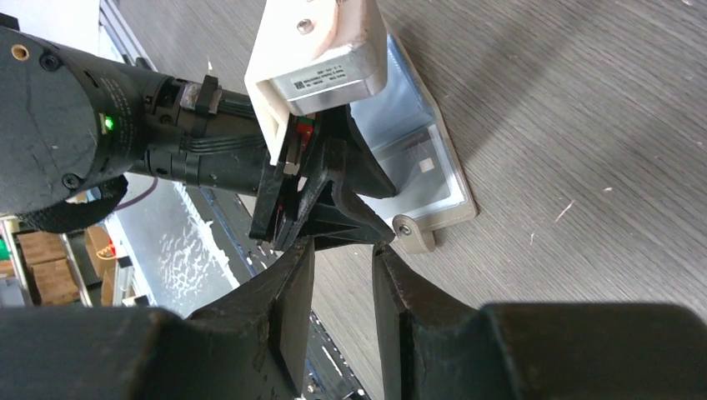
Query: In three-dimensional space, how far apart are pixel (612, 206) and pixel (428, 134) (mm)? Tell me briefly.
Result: That's roughly 120 mm.
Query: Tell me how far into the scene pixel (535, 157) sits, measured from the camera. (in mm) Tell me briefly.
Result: Roughly 217 mm.
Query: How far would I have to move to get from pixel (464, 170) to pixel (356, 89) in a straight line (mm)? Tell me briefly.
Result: I get 137 mm.
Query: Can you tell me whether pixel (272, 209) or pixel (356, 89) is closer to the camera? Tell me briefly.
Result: Pixel (356, 89) is closer to the camera.
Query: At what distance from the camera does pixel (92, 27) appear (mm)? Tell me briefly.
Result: Estimated at 714 mm.
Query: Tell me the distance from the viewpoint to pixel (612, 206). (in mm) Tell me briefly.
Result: About 195 mm.
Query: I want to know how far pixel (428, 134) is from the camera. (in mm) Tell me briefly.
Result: Maybe 260 mm.
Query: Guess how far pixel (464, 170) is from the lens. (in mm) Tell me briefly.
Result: Depth: 251 mm.
